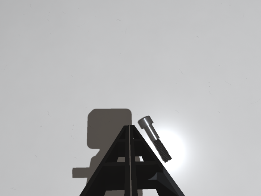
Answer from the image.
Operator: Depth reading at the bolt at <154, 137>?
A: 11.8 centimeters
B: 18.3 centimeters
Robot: B
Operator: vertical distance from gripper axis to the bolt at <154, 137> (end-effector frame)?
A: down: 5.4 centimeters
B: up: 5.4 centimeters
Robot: A
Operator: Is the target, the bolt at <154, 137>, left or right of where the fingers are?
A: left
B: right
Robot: B
